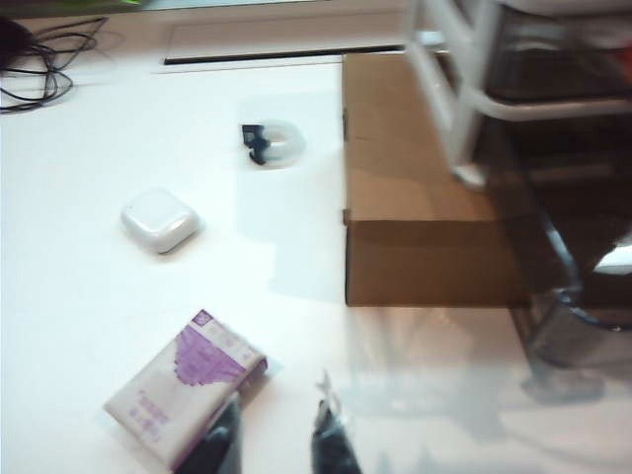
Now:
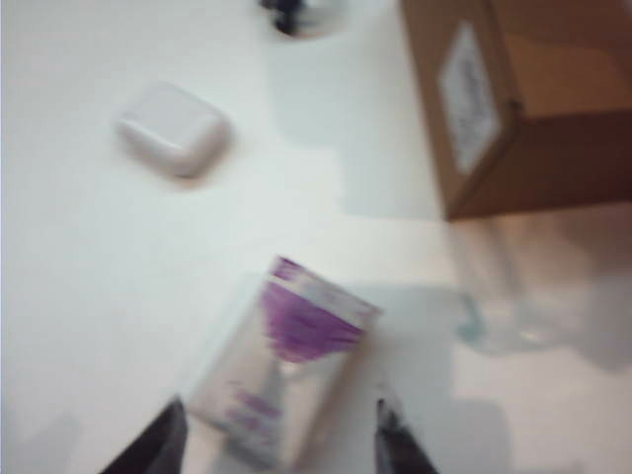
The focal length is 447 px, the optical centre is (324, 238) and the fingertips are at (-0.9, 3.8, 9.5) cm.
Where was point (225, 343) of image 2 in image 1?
[144, 363]
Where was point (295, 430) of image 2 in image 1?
[177, 434]
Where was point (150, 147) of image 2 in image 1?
[138, 232]
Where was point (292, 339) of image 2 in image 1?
[190, 367]
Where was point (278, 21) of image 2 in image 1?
[251, 155]
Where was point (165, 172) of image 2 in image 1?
[148, 249]
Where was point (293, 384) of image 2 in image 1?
[183, 400]
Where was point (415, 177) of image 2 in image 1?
[329, 270]
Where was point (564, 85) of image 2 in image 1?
[382, 202]
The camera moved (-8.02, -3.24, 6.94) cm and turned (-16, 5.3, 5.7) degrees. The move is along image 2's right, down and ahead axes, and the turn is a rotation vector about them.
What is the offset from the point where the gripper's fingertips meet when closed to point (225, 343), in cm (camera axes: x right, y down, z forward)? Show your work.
Same point in image 1: (144, 363)
Lens distortion: small
Without the rotation = (144, 363) rotated by (16, -5.3, -5.7) degrees = (110, 257)
Disparity in x = 110 − 225 = -115 px
Pixels from centre = 110 − 324 = -214 px
Depth = (focal length × move right − pixels from centre × move ahead) ÷ disparity = (447 × (-8.02) − (-214) × 6.94) ÷ (-115) = (-3584.94 − (-1485.16)) ÷ (-115) = -2099.78 ÷ (-115) = 18.3 cm
Right of the camera = (x − centre x) × depth ÷ focal length = (225 − 324) × 18.3 ÷ 447 = -4.1 cm
Down from the camera = (y − centre y) × depth ÷ focal length = (343 − 238) × 18.3 ÷ 447 = 4.3 cm
From the fingertips = (right, down, depth) − fingertips = (-4.1, 4.3, 18.3) − (-0.9, 3.8, 9.5) = (-3.2, 0.5, 8.8) cm
Between the fingers? no
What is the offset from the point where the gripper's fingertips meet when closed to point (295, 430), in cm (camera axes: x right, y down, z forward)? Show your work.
Same point in image 1: (177, 434)
Lens distortion: small
Without the rotation = (177, 434) rotated by (16, -5.3, -5.7) degrees = (157, 317)
Disparity in x = 157 − 295 = -138 px
Pixels from centre = 157 − 324 = -167 px
Depth = (focal length × move right − pixels from centre × move ahead) ÷ disparity = (447 × (-8.02) − (-167) × 6.94) ÷ (-138) = (-3584.94 − (-1158.98)) ÷ (-138) = -2425.96 ÷ (-138) = 17.6 cm
Right of the camera = (x − centre x) × depth ÷ focal length = (295 − 324) × 17.6 ÷ 447 = -1.1 cm
Down from the camera = (y − centre y) × depth ÷ focal length = (430 − 238) × 17.6 ÷ 447 = 7.6 cm
From the fingertips = (right, down, depth) − fingertips = (-1.1, 7.6, 17.6) − (-0.9, 3.8, 9.5) = (-0.2, 3.8, 8.1) cm
Between the fingers? no
